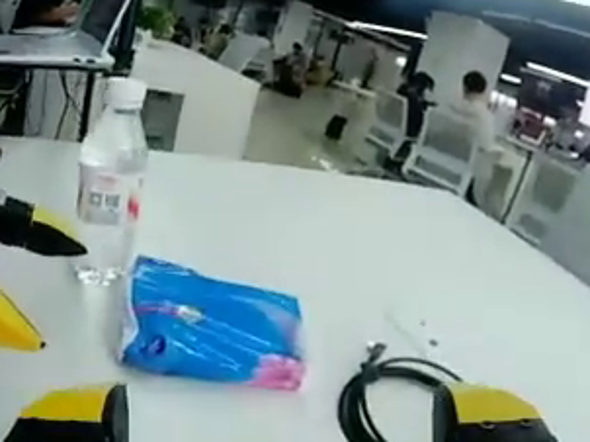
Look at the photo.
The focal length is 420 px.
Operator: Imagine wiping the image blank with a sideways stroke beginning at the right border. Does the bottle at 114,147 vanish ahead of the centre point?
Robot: No
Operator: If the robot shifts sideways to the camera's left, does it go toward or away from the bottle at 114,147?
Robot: Toward
